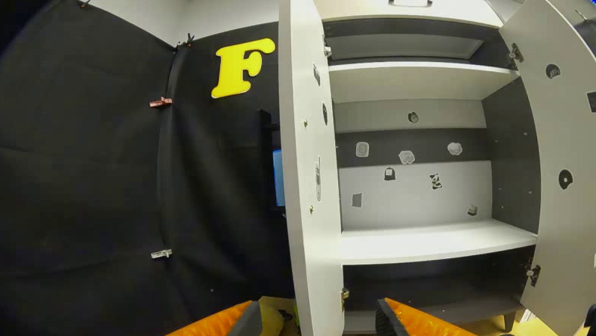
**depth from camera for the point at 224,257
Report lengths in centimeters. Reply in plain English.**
Somewhere near 89.1 cm.

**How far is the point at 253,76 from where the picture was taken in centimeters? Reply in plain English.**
Around 92.3 cm.

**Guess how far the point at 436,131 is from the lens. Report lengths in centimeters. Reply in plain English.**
Around 64.0 cm.

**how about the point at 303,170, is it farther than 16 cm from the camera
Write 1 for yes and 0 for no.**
1

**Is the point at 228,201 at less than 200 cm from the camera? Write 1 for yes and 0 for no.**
1

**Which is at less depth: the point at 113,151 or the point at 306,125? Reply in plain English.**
The closer one is the point at 306,125.

